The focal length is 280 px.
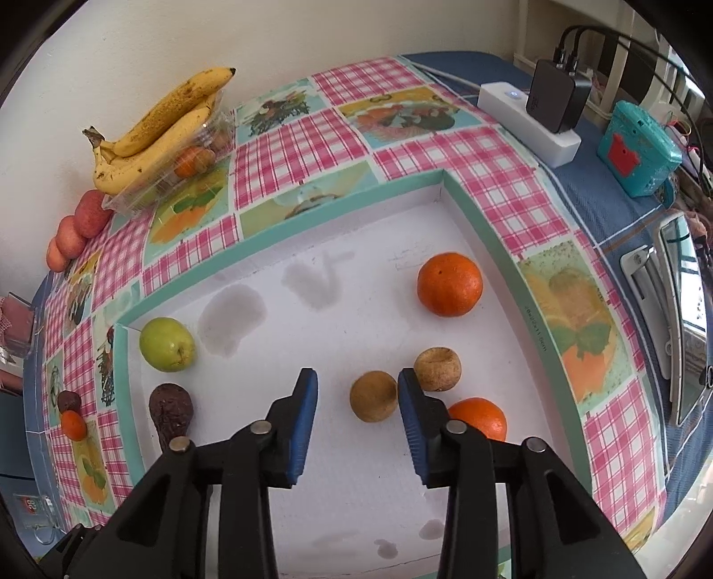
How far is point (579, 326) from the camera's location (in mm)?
138

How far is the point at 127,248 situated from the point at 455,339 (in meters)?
0.35

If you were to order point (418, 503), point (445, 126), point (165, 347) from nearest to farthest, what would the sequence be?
point (418, 503), point (165, 347), point (445, 126)

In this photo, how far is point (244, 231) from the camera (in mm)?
201

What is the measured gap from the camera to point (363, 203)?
0.17 meters

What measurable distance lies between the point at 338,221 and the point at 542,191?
0.17 metres

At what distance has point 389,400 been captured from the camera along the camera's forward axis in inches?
5.18

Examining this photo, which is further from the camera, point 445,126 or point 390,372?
point 445,126

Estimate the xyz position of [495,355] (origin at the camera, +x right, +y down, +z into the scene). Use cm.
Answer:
(8.1, 2.9, 14.2)

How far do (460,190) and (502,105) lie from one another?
0.16m

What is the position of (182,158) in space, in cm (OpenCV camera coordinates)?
(-18.0, -15.4, 21.2)

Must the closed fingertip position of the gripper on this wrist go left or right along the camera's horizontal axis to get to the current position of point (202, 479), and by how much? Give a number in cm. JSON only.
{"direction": "left", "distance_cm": 4.7}

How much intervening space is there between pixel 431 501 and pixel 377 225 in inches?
7.07

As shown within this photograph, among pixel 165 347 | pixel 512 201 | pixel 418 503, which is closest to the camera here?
pixel 418 503

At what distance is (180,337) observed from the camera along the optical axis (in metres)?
0.15

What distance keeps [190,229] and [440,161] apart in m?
0.23

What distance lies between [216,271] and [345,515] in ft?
0.60

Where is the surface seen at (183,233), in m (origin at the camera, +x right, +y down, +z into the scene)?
(-0.163, -0.069, 0.216)

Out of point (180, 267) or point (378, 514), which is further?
point (180, 267)

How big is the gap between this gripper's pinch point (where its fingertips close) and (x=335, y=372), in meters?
0.03

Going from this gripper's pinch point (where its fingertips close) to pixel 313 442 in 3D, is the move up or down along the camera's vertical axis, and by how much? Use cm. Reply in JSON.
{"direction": "down", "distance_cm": 4.3}

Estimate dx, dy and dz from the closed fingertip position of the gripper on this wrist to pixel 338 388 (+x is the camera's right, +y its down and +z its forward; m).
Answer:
(-0.011, 0.011, 0.024)

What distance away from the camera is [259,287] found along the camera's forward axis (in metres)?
0.18

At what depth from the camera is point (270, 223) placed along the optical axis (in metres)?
0.20

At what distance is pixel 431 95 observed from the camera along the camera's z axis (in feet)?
0.77

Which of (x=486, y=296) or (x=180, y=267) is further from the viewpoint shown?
(x=180, y=267)

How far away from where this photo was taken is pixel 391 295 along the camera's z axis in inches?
6.51
